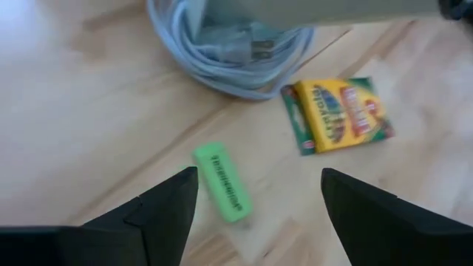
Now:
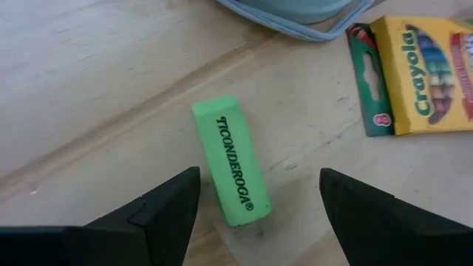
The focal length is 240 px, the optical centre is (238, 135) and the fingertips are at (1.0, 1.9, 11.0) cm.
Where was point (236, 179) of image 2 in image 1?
[229, 193]
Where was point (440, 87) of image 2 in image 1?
[338, 120]
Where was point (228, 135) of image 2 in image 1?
[220, 166]
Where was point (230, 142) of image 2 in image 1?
[222, 171]
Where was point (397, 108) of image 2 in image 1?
[316, 136]
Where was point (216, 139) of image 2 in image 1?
[213, 170]
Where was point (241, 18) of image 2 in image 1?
[213, 90]
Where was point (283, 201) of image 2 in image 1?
[257, 203]
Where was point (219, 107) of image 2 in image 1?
[212, 150]
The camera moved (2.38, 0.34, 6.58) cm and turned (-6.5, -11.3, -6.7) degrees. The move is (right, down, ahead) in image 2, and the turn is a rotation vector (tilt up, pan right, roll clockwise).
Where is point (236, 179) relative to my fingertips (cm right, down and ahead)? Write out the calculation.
Same point in image 1: (229, 193)
Lens distortion: small
With the camera's turn undone = (229, 193) rotated by (6.5, 11.3, 6.7) degrees = (271, 167)
Parallax in x = 271 - 236 = 35 px
Pixels from centre = 271 - 238 = 33 px
Depth = (focal length × move right - pixels from centre × move ahead) / parallax = (240 × 2.38 - 33 × 6.58) / 35 = (571.2 - 217.14) / 35 = 354.06 / 35 = 10.1 cm
Right of the camera = (x - centre x) × depth / focal length = (236 - 238) × 10.1 / 240 = -0.1 cm
Down from the camera = (y - centre y) × depth / focal length = (179 - 135) × 10.1 / 240 = 1.9 cm
Offset = (right, down, depth) - fingertips = (-0.1, 1.9, 10.1) - (1.0, 1.9, 11.0) = (-1.1, 0.0, -0.9) cm
Is that point where the fingertips would close? yes
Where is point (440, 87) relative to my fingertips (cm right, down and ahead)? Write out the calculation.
Same point in image 1: (338, 120)
Lens distortion: small
With the camera's turn undone = (338, 120) rotated by (6.5, 11.3, 6.7) degrees = (404, 105)
Parallax in x = 404 - 440 = -36 px
Pixels from centre = 404 - 238 = 166 px
Depth = (focal length × move right - pixels from centre × move ahead) / parallax = (240 × 2.38 - 166 × 6.58) / (-36) = (571.2 - 1092.28) / (-36) = -521.08 / (-36) = 14.5 cm
Right of the camera ≈ 12.4 cm
Down from the camera ≈ -2.9 cm
Offset = (right, down, depth) - fingertips = (12.4, -2.9, 14.5) - (1.0, 1.9, 11.0) = (11.4, -4.8, 3.5) cm
Is that point where the fingertips would close? no
